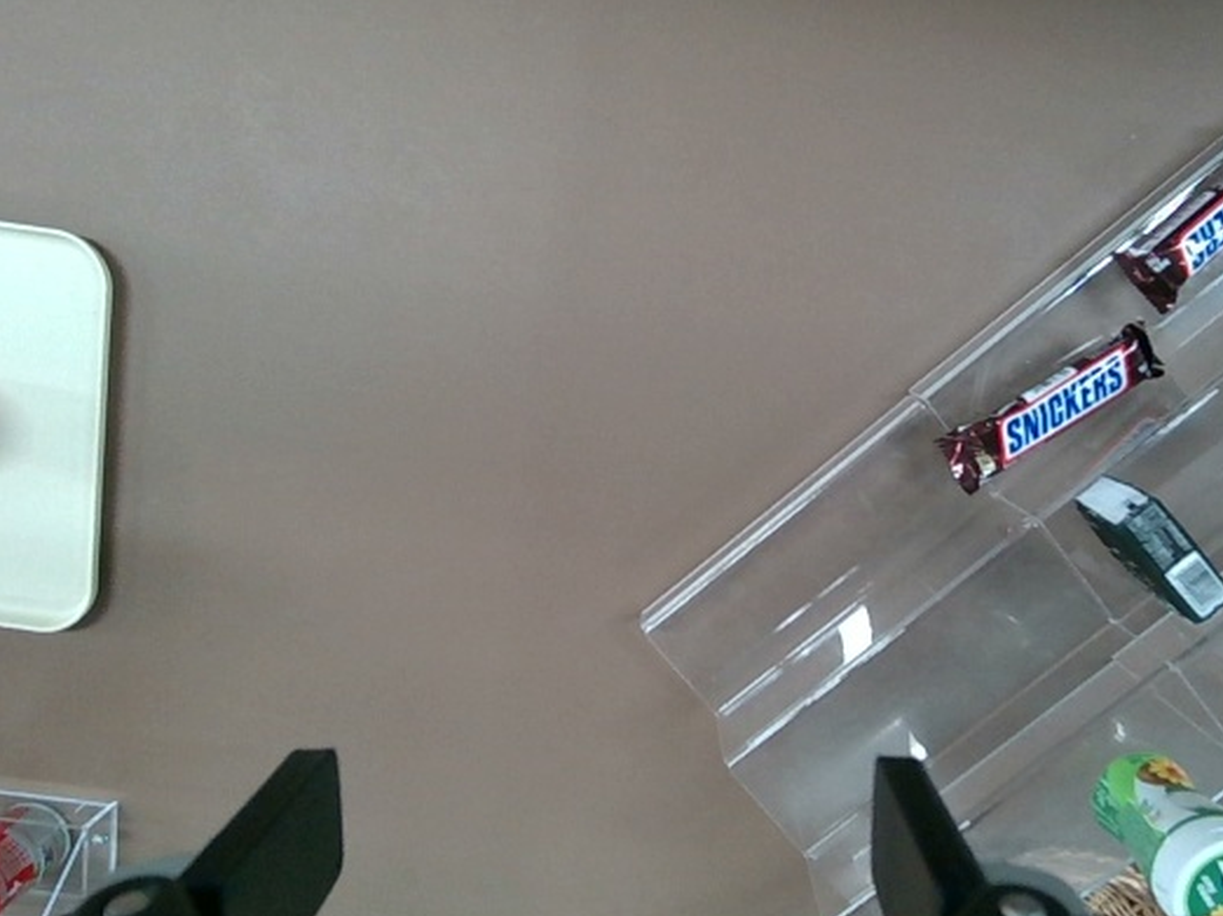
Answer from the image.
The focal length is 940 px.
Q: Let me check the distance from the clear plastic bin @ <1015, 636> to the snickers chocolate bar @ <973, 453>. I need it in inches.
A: 6.2
